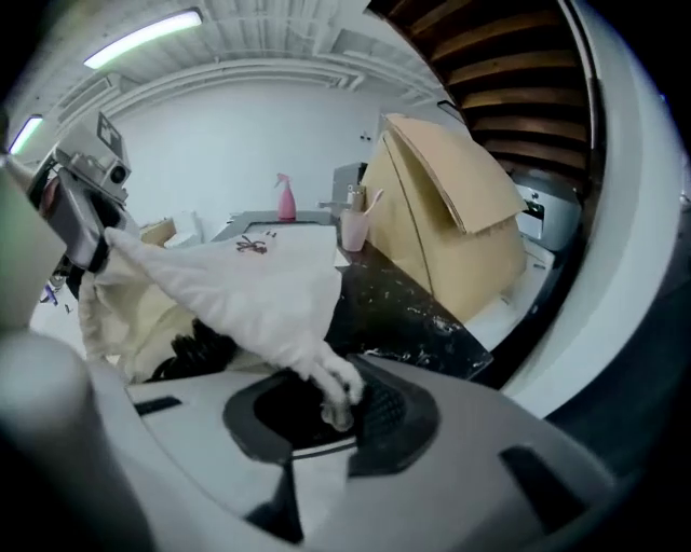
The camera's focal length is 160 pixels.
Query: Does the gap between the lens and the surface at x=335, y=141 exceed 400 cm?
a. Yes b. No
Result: b
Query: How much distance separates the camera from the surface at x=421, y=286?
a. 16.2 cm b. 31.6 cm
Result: b
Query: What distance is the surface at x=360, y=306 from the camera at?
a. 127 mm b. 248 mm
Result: b
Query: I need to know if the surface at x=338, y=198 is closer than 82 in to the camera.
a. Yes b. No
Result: a
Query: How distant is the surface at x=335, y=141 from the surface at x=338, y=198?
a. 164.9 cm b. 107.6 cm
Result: a
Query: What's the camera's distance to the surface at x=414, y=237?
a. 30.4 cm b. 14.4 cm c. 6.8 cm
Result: a
